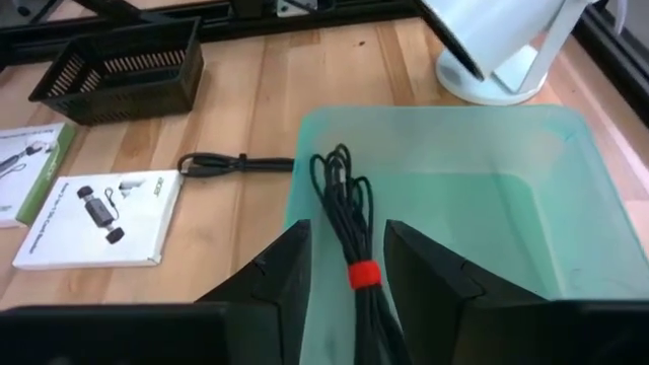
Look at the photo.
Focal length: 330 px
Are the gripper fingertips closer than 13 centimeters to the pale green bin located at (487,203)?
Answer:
no
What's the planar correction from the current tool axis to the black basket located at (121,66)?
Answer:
About 25.9 centimeters left and 4.6 centimeters up.
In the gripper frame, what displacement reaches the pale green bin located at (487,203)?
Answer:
Move the gripper 11.7 centimeters right, 5.1 centimeters down and 13.8 centimeters forward.
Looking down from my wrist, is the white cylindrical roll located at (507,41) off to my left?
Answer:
no
